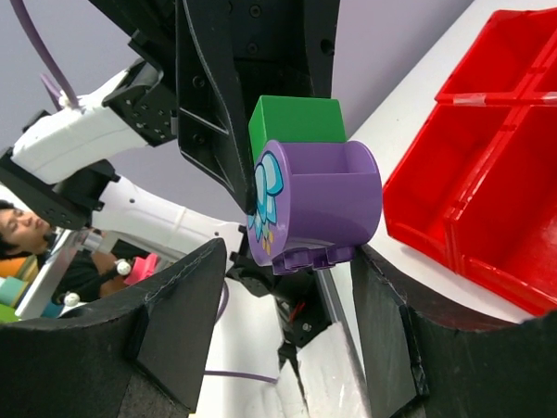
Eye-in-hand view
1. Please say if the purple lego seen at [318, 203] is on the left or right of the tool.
I'm going with right.
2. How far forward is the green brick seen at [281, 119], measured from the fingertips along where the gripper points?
Something like 2.5 cm.
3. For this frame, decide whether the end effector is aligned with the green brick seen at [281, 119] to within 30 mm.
nope
